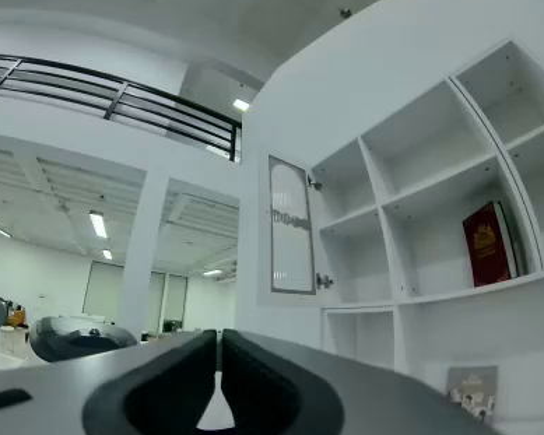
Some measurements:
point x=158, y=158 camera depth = 5.8 ft
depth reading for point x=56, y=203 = 6.6 ft
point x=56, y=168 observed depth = 5.6 ft
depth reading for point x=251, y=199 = 6.7 ft
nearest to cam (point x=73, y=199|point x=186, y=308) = point x=73, y=199
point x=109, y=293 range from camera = 15.6 ft
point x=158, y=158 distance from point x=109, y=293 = 17.9 ft
